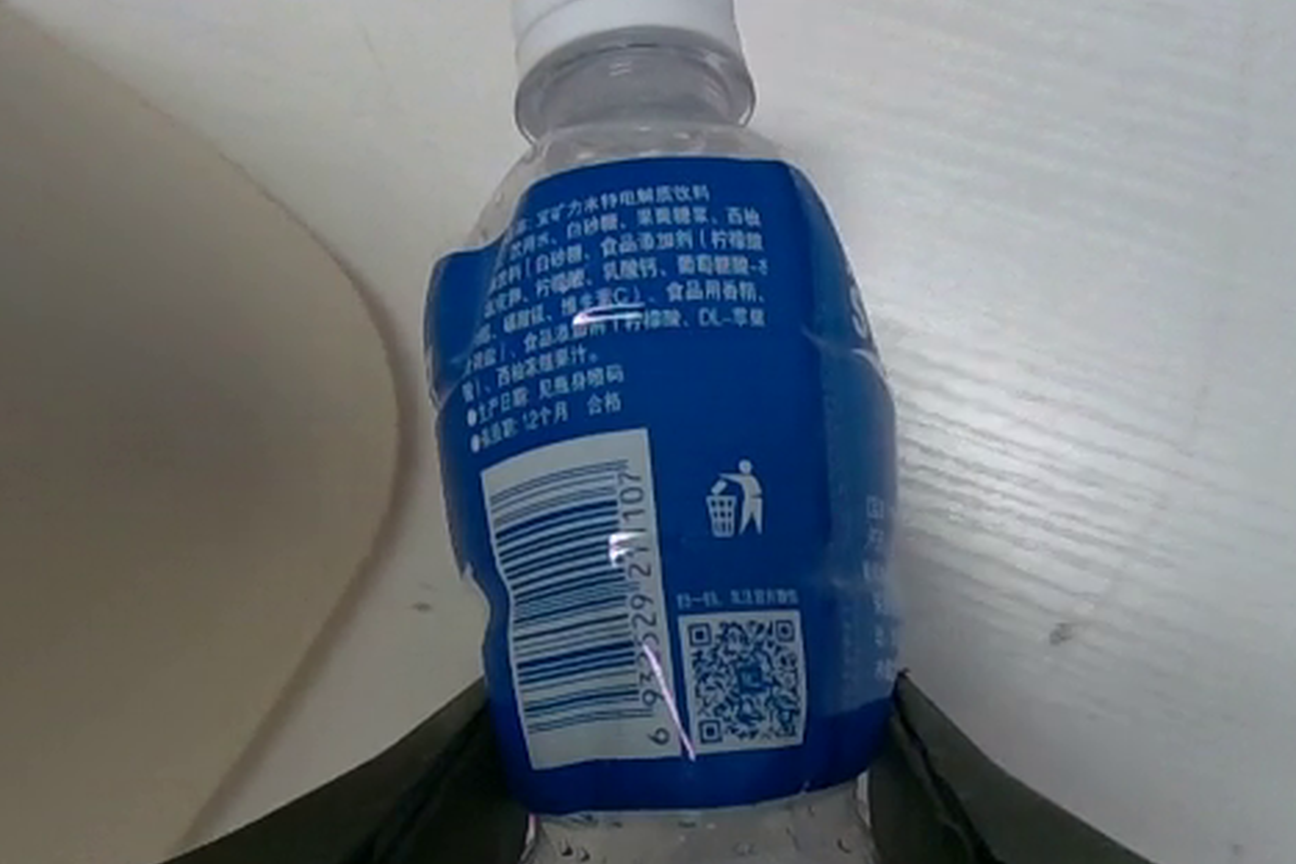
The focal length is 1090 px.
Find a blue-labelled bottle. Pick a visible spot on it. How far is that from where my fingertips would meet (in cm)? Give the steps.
Where the fingertips would meet: at (705, 694), depth ≈ 14.9 cm
Blue-labelled bottle: at (660, 383), depth ≈ 11.2 cm
Forward = object depth - fingertip depth = 11.2 - 14.9 = -3.7 cm
Right of the fingertips ≈ -0.3 cm
Down from the fingertips ≈ -3.6 cm
Total distance = √(forward² + right² + down²) = √((-3.7)² + (-0.3)² + (-3.6)²) = 5.2 cm
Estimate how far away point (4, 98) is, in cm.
22.9
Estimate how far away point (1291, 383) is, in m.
0.199
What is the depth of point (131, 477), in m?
0.225
